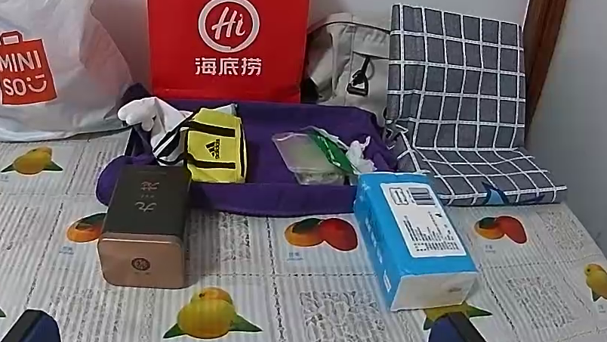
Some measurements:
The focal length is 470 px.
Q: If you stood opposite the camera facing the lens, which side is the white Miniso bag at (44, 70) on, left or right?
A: Right
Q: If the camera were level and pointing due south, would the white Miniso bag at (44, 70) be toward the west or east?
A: East
